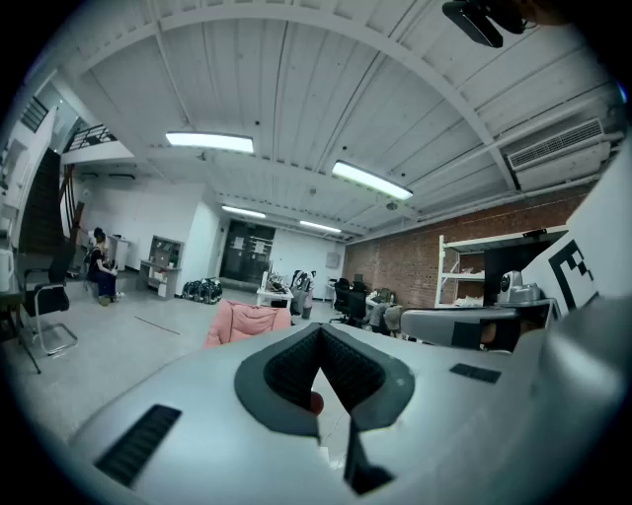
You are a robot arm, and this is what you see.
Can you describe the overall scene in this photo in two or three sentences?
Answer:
A wide fisheye view shows a large indoor room with a white ribbed ceiling, bright strip lights and a brick wall on the right. Chairs, shelves and various equipment are spread around the room, and someone is sitting on the left side. Dark gripper jaws fill the lower middle of the view.
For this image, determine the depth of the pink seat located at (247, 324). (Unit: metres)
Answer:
1.08 m
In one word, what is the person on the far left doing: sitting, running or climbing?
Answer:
Sitting
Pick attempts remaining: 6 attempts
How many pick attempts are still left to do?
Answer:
There are 6 attempts left.
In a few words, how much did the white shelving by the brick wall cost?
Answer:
The photo can't tell.
